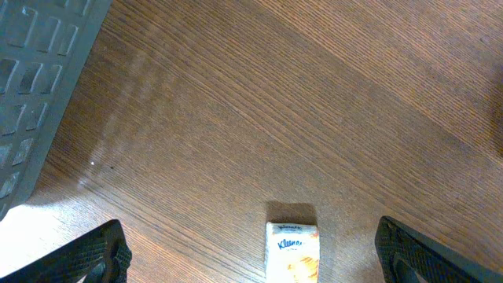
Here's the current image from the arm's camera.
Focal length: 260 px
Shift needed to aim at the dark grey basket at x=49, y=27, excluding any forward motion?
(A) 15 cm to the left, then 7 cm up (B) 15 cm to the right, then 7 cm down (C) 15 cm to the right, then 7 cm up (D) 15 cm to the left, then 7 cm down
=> A
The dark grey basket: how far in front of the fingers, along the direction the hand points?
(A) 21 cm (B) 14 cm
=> B
